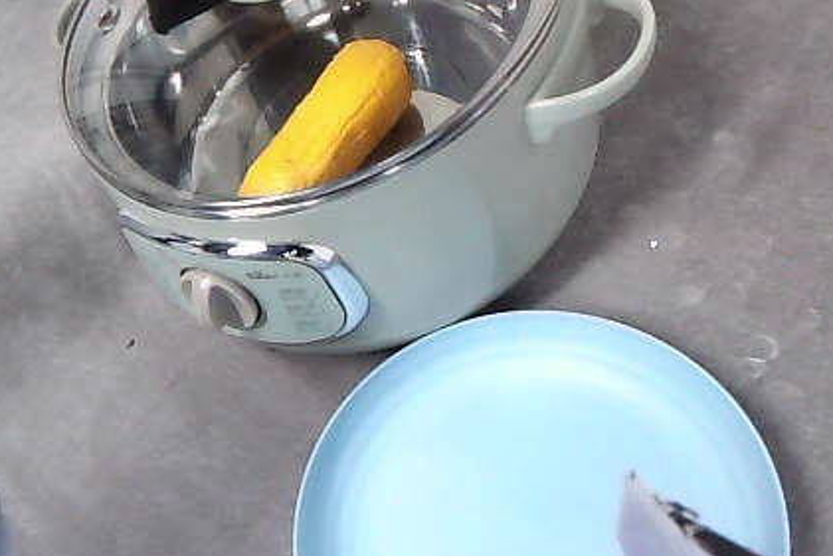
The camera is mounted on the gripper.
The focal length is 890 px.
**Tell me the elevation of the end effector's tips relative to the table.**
About 0.266 m

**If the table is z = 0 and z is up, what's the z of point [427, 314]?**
About 0.042 m

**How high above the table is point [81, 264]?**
About 0.000 m

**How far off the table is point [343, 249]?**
About 0.103 m

